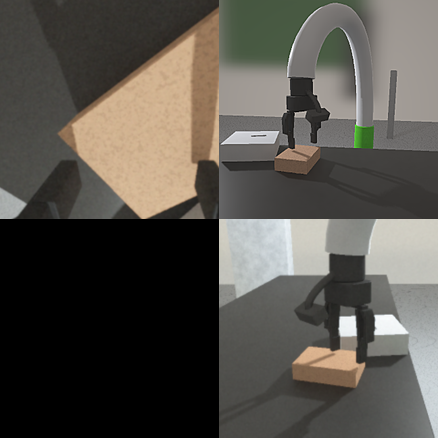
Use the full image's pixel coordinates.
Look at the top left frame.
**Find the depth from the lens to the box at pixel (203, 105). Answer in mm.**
about 89 millimeters

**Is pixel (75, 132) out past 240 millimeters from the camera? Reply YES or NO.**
NO

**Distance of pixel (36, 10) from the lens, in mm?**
about 128 millimeters

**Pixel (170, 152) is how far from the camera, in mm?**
about 101 millimeters

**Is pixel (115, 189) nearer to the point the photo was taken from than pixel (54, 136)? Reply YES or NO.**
YES

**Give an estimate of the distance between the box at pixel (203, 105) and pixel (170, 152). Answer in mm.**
about 33 millimeters

